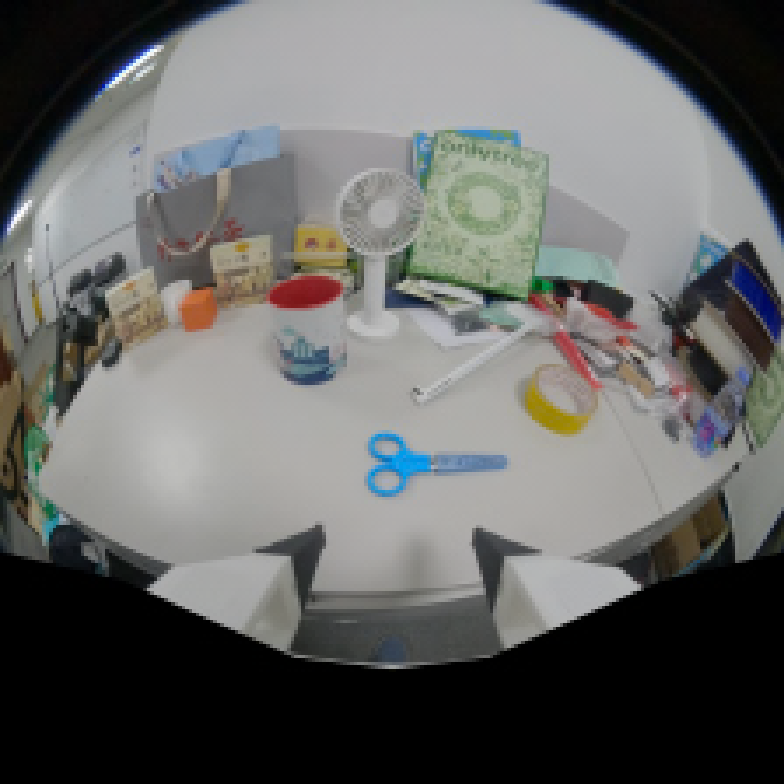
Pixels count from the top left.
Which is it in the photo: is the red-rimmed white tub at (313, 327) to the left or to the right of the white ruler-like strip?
left
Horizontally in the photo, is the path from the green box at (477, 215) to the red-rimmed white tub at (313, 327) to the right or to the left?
left
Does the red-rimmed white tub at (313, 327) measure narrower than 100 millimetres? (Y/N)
Y
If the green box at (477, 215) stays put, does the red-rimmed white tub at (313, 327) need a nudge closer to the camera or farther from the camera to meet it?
farther
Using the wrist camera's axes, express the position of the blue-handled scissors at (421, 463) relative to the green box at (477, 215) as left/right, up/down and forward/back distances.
left by 114 millimetres / down by 351 millimetres / back by 165 millimetres
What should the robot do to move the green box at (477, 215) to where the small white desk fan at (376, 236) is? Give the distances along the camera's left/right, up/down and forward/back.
left by 157 millimetres / down by 113 millimetres / back by 109 millimetres
